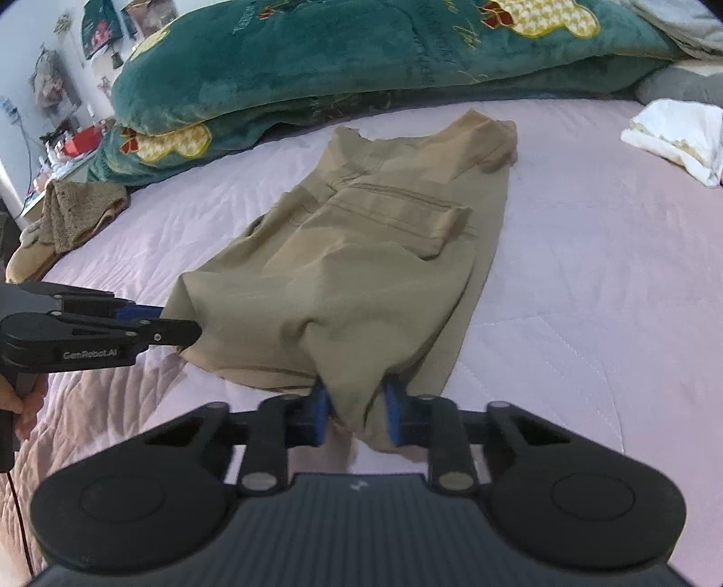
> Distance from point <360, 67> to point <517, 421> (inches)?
Approximately 24.3 inches.
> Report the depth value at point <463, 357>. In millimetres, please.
Its depth is about 172 millimetres.
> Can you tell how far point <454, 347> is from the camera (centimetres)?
It's roughly 16.8 centimetres from the lens.
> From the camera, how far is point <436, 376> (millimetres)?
Its depth is about 151 millimetres.
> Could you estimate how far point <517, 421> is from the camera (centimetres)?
Point <517, 421> sits about 7.9 centimetres away.
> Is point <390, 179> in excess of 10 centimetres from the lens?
yes
